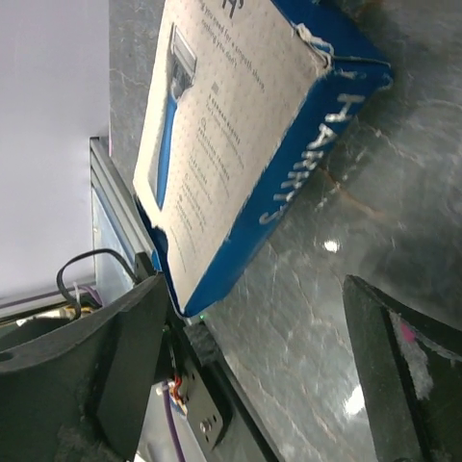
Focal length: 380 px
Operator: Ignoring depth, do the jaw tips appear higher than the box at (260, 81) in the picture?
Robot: Nope.
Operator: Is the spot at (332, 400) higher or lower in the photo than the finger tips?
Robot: Lower.
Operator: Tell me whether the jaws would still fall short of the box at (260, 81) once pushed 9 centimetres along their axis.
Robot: Nope.
